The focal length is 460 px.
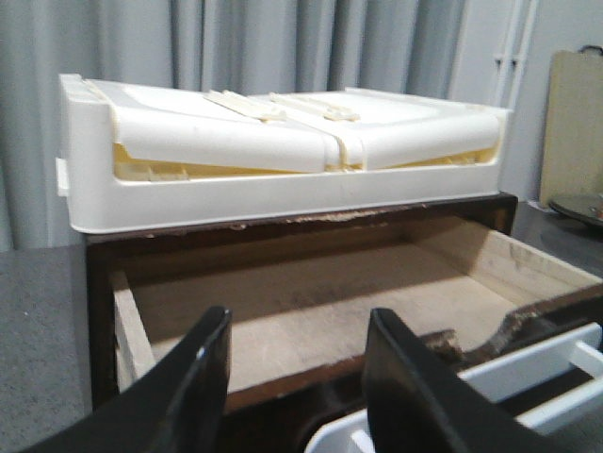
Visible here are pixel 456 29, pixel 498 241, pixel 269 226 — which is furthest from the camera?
pixel 456 29

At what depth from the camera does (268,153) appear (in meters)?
0.292

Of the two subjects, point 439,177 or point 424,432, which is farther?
point 439,177

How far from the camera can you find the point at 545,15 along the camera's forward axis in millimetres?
1063

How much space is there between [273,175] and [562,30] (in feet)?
3.587

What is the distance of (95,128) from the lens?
0.242m

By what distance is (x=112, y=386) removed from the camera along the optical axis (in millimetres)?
278

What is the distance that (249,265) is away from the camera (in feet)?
1.368

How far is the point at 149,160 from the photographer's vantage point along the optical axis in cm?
26.5

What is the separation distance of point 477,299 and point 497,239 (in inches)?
2.20

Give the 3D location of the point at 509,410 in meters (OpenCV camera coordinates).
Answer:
(0.112, 0.109, 0.253)

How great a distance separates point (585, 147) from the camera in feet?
4.049

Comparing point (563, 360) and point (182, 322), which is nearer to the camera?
point (563, 360)

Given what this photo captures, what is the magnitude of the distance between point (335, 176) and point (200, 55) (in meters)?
0.530

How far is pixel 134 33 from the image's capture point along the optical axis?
0.706m

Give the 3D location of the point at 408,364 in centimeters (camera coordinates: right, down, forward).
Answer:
(1.8, 2.7, 8.0)

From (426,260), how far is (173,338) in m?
0.258

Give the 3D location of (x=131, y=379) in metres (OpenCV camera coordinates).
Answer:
(-0.080, 0.081, 0.221)

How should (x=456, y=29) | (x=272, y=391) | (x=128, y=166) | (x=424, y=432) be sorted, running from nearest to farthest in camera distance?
(x=424, y=432) < (x=272, y=391) < (x=128, y=166) < (x=456, y=29)

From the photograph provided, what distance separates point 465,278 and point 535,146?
916 mm

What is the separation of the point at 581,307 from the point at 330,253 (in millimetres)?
231

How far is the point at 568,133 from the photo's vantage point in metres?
1.194

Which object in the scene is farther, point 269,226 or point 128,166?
point 269,226
